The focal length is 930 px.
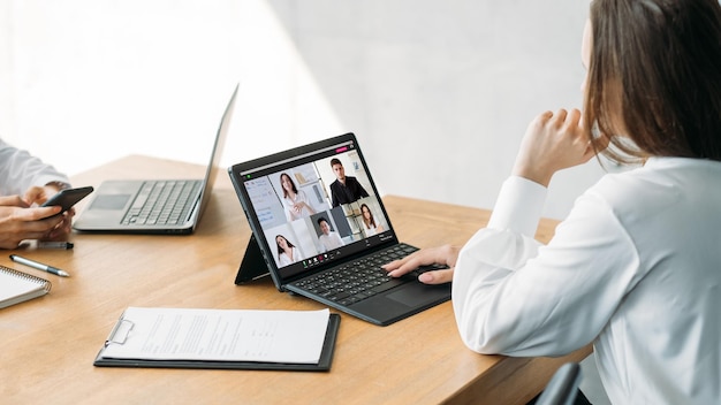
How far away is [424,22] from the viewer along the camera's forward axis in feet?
10.7

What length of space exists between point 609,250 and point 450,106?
2095 millimetres

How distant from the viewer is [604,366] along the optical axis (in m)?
1.35

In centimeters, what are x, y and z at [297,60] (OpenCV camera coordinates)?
(-25, -56, 368)

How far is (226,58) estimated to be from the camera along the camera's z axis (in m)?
3.89

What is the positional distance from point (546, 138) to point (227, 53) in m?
2.60

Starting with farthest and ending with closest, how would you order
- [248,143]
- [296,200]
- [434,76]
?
[248,143]
[434,76]
[296,200]

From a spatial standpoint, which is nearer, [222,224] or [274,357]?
[274,357]

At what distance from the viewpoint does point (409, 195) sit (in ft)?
11.5

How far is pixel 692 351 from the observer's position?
125 cm

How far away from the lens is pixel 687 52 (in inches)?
47.3

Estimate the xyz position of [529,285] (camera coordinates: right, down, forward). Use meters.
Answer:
(0.23, 0.11, 1.28)

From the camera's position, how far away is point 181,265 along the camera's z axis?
173 centimetres

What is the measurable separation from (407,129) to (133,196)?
5.18 feet

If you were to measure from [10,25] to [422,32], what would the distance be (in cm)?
207

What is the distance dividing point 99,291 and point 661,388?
3.06 ft

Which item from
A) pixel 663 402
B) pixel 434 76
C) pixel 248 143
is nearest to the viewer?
pixel 663 402

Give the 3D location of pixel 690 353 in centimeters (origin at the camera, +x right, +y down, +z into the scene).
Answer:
(44, 20, 125)

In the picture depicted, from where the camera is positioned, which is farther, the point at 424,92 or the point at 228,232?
the point at 424,92

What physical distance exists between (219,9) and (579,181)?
1696 millimetres

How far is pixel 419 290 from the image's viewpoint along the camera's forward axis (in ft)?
5.14

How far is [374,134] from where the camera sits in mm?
3555

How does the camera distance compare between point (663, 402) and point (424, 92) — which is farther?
point (424, 92)
